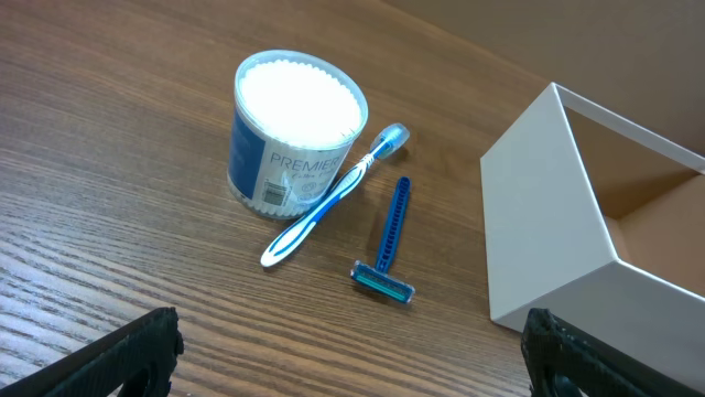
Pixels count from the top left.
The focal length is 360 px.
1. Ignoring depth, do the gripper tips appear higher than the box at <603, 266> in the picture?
No.
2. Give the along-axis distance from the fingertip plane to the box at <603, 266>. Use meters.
Roughly 0.086 m.
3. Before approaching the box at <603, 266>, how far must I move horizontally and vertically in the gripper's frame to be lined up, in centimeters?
The sideways and vertical offset from the gripper's axis to the box at <603, 266> is 13.6 cm to the right and 4.5 cm down.
